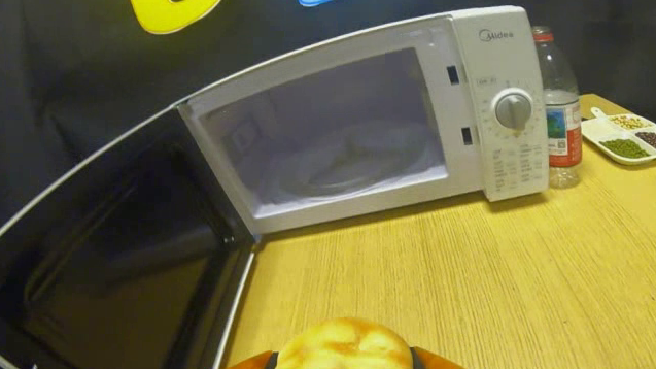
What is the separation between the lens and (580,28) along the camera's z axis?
1.559 ft

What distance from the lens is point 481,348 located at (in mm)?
205

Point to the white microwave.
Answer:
(386,116)

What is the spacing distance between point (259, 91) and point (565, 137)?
336 millimetres

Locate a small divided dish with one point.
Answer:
[631,138]

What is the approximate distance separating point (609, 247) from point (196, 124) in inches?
17.62

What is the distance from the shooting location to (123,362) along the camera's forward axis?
17.0 cm

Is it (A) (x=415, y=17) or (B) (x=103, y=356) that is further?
(A) (x=415, y=17)

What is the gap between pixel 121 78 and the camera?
72.6 cm

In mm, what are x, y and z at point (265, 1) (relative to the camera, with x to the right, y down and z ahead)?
(-137, -453, 615)

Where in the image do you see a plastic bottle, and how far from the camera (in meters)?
(559, 109), 0.296 meters

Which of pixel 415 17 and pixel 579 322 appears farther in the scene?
pixel 415 17

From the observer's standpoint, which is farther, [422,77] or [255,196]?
[255,196]

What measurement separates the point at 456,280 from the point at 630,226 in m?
0.204

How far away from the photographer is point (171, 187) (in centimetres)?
31.6

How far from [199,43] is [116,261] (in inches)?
25.75

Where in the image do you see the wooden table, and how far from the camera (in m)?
(602, 272), 0.212 m

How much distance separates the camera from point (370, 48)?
0.943ft

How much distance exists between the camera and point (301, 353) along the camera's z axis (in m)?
0.115

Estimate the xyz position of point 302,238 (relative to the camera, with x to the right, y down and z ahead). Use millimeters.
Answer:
(-34, 80, 432)

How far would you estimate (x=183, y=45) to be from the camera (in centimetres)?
68.2
